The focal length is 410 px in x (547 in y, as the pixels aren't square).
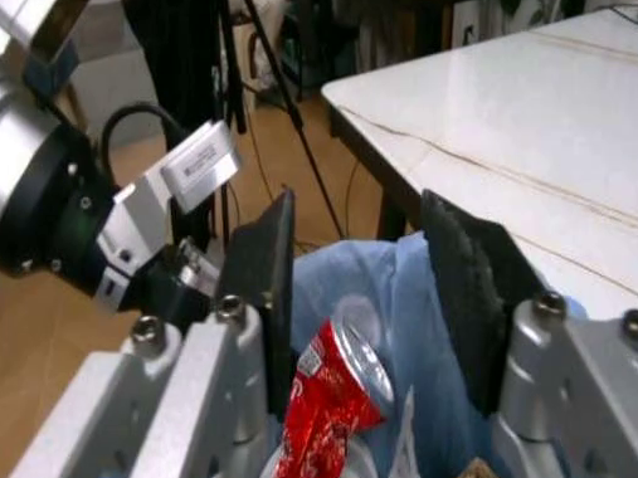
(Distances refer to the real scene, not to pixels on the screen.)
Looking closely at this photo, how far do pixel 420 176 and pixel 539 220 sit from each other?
0.117 m

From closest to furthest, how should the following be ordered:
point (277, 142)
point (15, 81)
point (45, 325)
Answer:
point (15, 81), point (45, 325), point (277, 142)

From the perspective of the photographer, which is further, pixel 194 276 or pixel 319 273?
pixel 319 273

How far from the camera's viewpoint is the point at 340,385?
21.8cm

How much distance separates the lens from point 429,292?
0.223 metres

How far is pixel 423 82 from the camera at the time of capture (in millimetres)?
607

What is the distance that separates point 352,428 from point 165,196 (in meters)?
0.136

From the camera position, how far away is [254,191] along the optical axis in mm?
2050

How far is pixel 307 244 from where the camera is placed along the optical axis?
1728 mm

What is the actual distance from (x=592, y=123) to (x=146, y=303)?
1.607 feet

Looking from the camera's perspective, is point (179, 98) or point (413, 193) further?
point (179, 98)

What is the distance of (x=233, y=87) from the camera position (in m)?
1.252

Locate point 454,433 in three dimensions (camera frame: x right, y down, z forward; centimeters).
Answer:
(7.8, 8.3, 23.6)

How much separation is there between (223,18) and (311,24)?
1500 mm

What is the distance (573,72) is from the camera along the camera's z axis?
0.573m

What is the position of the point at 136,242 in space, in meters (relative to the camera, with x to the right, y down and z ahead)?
(-0.090, 0.001, 0.200)

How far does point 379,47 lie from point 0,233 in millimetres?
2144

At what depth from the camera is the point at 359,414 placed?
0.716 ft

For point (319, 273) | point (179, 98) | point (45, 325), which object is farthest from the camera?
point (45, 325)

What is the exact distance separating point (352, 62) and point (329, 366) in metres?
2.422

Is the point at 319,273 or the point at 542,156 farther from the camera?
the point at 542,156

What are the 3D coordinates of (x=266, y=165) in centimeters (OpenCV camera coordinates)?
(-29.4, -31.1, 225.7)

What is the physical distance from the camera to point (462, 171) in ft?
1.379
